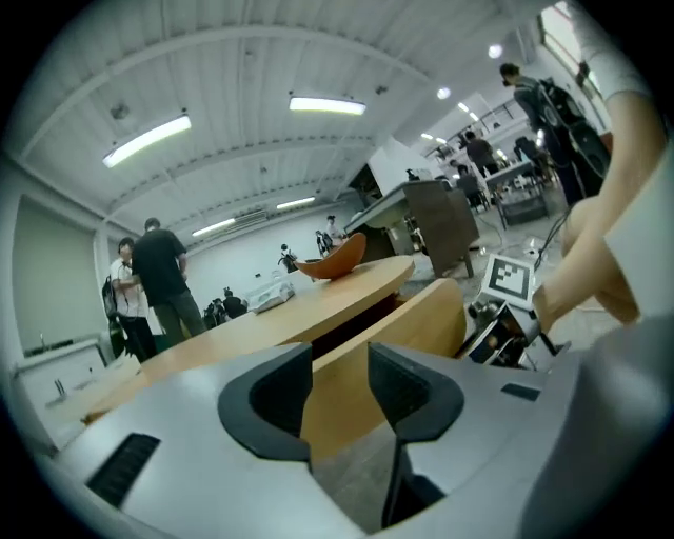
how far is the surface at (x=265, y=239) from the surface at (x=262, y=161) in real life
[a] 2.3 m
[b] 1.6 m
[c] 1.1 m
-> a
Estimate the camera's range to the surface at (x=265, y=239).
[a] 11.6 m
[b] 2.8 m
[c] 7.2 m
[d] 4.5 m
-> d
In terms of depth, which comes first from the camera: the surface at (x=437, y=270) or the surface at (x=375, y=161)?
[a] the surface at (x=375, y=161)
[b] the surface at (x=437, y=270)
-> b
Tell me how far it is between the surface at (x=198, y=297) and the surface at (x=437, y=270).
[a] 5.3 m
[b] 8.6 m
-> a
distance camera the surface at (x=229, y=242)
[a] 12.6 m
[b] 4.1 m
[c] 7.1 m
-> b
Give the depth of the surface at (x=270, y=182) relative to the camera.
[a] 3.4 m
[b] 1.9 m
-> a
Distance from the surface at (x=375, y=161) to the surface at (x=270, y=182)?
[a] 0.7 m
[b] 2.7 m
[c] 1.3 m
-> b
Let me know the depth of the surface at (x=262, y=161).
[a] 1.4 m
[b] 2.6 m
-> b
